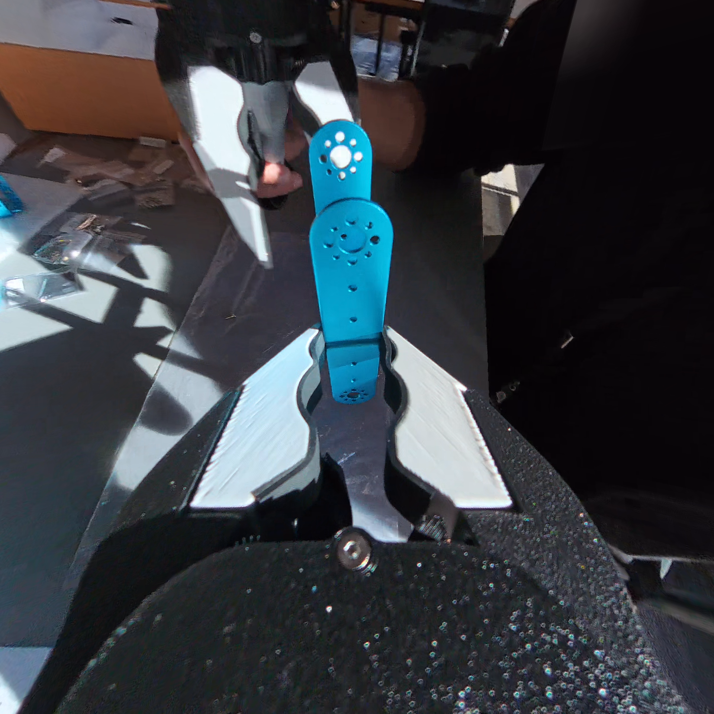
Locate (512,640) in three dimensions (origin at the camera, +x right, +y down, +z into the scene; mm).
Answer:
(22, 40, 42)

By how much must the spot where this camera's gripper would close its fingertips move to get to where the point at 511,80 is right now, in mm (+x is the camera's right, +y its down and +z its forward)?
(161, -272, 158)

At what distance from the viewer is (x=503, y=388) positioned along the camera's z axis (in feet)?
0.99

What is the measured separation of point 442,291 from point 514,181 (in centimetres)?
260.2

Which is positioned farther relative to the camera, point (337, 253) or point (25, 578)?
point (25, 578)

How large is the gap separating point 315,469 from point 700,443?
9.15 inches

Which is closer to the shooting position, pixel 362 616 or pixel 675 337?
pixel 362 616

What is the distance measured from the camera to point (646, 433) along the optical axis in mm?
195

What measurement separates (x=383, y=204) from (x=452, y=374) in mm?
257

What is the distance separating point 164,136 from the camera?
0.41m

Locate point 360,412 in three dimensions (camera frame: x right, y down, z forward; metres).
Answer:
(0.003, 0.041, 0.225)

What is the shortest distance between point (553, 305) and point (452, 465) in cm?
25.1

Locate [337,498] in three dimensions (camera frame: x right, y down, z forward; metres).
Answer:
(-0.012, 0.089, 0.189)

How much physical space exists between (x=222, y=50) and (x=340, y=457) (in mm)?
238

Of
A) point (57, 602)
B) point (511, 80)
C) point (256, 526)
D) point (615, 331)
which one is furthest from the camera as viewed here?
point (511, 80)

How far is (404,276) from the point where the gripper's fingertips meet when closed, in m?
0.19

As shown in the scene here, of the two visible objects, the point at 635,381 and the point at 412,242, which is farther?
the point at 412,242

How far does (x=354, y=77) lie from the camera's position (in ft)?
0.54

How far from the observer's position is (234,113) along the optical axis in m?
0.15

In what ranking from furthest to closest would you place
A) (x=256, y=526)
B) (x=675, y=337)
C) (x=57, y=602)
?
1. (x=675, y=337)
2. (x=57, y=602)
3. (x=256, y=526)

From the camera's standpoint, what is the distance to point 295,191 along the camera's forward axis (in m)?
0.38

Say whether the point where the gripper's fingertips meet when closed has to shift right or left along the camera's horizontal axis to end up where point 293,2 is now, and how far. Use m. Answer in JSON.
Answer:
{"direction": "left", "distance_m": 0.033}

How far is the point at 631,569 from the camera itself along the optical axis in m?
0.35

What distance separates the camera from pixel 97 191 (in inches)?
12.95

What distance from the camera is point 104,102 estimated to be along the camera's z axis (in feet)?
1.25

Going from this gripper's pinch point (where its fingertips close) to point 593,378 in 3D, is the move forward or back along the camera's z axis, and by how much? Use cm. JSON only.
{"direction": "forward", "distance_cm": 7.2}

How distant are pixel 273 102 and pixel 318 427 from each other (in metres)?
0.21
